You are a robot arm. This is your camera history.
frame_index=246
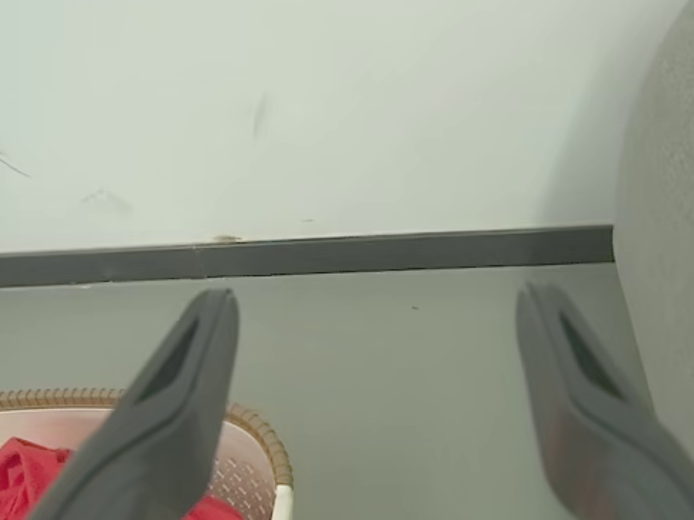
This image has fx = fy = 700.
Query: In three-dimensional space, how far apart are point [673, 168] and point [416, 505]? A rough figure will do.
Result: roughly 305 millimeters
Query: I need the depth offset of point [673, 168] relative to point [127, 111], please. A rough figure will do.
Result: roughly -217 millimeters
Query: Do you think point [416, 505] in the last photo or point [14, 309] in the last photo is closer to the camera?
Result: point [416, 505] in the last photo
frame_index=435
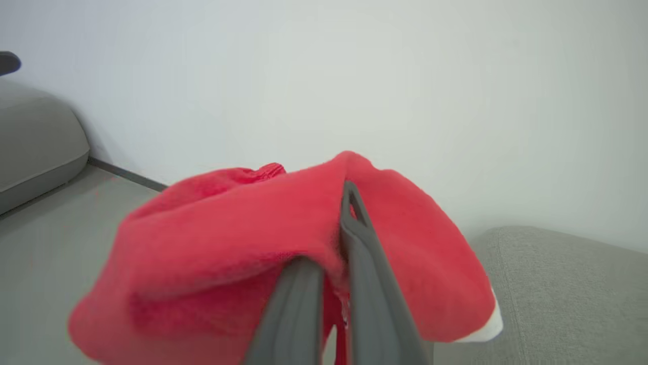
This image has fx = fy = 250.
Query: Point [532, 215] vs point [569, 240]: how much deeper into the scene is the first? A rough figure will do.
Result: roughly 70 millimeters
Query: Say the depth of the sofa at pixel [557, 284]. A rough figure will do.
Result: roughly 299 millimeters
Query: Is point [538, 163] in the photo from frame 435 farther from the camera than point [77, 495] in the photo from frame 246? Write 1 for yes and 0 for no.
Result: 1
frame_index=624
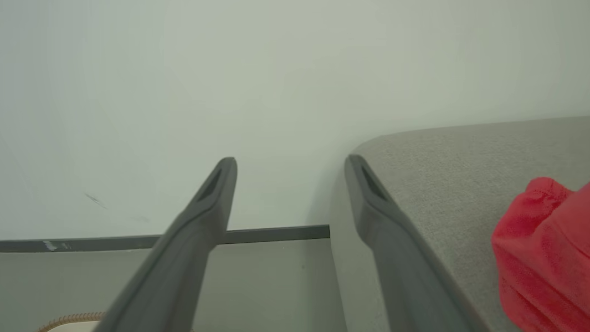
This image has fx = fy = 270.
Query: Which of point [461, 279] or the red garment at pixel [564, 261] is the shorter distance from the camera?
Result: the red garment at pixel [564, 261]
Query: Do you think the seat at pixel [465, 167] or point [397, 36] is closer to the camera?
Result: the seat at pixel [465, 167]
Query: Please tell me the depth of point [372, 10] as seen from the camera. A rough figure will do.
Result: roughly 396 millimeters
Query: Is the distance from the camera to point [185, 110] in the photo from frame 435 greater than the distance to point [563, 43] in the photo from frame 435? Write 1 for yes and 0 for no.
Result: 1
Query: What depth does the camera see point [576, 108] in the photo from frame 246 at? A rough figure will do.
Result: roughly 553 millimeters
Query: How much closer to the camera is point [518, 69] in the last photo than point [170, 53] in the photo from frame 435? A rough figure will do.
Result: 164 millimeters
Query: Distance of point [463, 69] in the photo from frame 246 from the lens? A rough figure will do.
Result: roughly 538 millimeters
